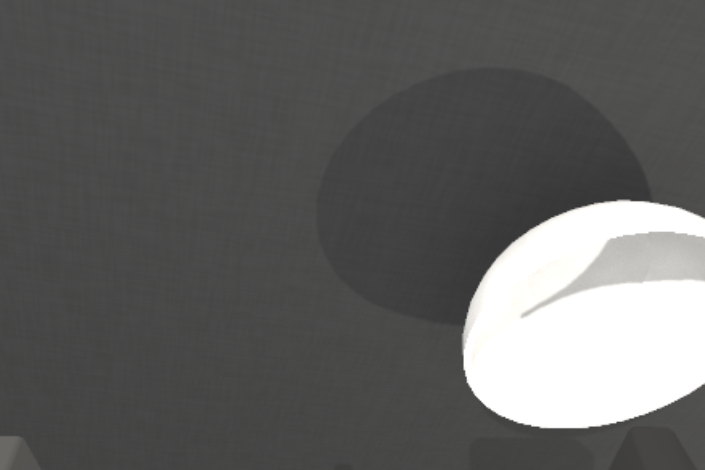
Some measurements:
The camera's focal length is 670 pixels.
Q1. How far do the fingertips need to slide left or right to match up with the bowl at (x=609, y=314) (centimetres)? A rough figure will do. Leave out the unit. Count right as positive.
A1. +13

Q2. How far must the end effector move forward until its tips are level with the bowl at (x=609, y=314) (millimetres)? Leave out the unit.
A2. 151

